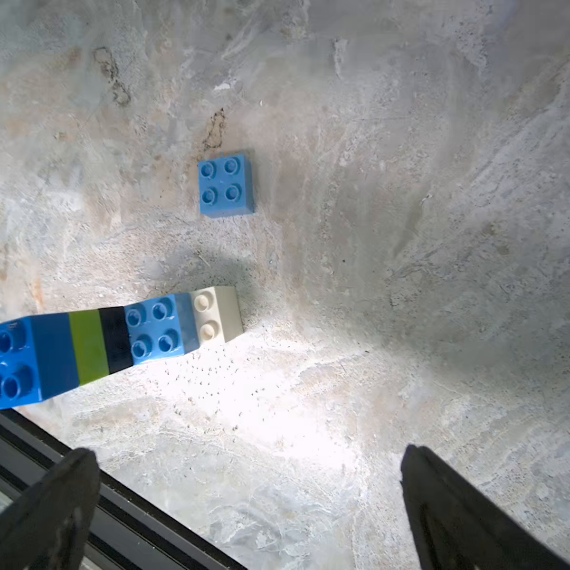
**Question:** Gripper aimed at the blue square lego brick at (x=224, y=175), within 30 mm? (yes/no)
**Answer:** No

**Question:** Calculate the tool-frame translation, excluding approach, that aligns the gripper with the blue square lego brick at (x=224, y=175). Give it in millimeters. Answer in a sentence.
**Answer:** It's 14 mm to the left and 53 mm up in the gripper's frame.

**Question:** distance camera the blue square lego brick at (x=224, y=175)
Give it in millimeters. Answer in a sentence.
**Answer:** The blue square lego brick at (x=224, y=175) sits about 205 mm away.

